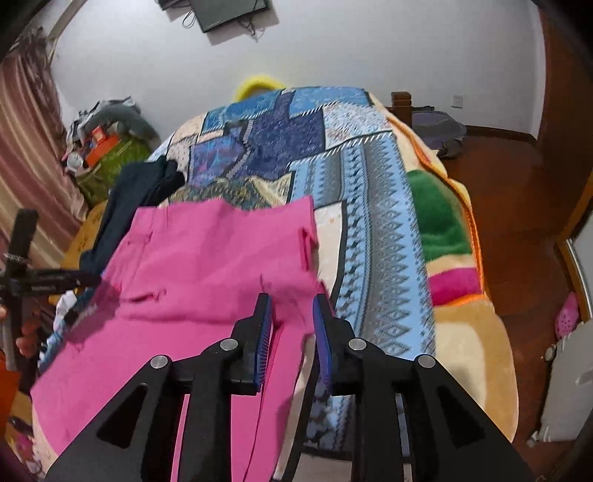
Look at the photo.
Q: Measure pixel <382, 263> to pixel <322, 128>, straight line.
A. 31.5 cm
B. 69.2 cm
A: A. 31.5 cm
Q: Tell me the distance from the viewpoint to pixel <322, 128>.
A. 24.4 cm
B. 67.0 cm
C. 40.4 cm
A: C. 40.4 cm
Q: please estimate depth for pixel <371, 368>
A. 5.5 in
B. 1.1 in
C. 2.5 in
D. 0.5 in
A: C. 2.5 in
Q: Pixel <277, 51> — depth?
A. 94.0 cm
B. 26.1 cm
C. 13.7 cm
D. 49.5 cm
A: A. 94.0 cm
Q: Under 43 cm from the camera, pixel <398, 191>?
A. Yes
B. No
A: A. Yes
